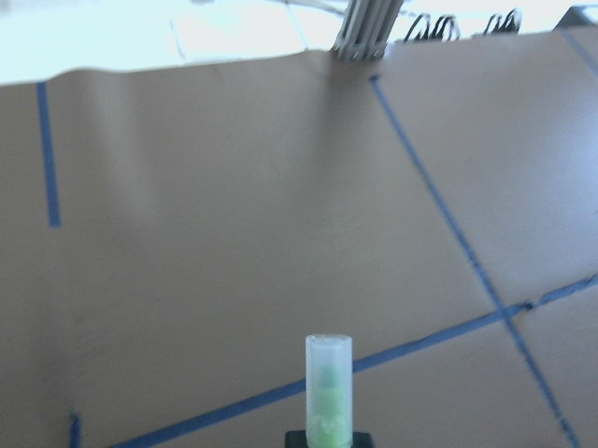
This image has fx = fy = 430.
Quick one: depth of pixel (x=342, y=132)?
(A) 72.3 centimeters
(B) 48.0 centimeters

(B) 48.0 centimeters

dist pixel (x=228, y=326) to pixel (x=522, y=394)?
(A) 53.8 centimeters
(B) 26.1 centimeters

(B) 26.1 centimeters

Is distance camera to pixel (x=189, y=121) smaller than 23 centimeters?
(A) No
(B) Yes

(A) No

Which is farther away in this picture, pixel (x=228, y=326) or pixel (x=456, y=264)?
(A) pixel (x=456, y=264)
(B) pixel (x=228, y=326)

(A) pixel (x=456, y=264)

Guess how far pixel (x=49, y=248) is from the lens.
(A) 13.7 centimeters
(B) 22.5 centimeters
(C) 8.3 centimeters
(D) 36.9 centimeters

(D) 36.9 centimeters

